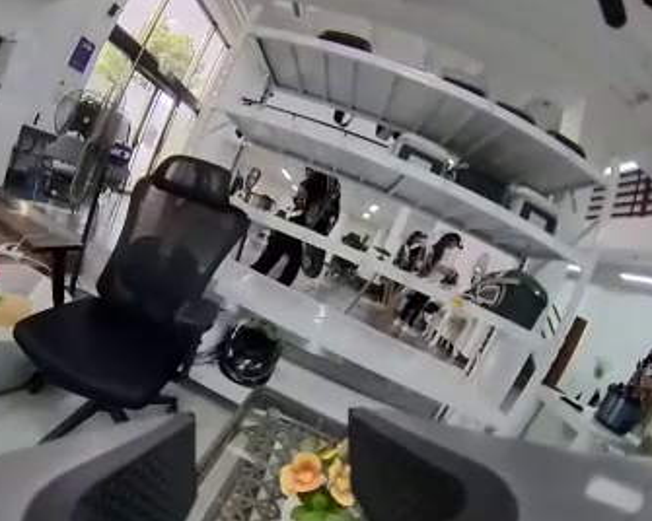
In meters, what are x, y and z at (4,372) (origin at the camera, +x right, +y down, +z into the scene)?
(-1.175, 0.420, 0.648)

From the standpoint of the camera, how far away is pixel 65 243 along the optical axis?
29.66 inches

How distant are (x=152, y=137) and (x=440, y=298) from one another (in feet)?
19.491

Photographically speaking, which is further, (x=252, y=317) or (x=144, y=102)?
(x=144, y=102)

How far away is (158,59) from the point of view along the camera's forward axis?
4190 mm

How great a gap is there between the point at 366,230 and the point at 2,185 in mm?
6885

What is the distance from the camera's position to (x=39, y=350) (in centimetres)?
56.5

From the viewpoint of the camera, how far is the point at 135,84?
390.6 centimetres

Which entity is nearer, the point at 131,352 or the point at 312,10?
the point at 131,352

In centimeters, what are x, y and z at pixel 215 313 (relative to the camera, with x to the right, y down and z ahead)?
(-32.8, 16.1, 82.0)

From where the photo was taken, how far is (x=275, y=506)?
354mm

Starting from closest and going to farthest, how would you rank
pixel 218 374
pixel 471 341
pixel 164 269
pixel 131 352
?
pixel 131 352 → pixel 164 269 → pixel 218 374 → pixel 471 341

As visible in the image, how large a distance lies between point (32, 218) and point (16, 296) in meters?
1.539

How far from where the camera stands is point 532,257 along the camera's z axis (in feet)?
5.514

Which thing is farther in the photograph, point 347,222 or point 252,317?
point 347,222

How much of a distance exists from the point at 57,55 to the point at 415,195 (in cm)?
424.4

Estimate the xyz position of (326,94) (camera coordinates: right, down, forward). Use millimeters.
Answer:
(26, -1014, 1676)

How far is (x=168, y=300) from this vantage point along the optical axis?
1.023m

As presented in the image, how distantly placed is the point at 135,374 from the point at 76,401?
1.838 feet

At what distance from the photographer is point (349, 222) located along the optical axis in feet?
23.531

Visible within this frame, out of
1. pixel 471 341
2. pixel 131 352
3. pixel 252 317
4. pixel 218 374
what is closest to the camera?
pixel 131 352

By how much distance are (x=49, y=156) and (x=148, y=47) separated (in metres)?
3.285

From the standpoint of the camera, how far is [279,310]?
53.49 inches
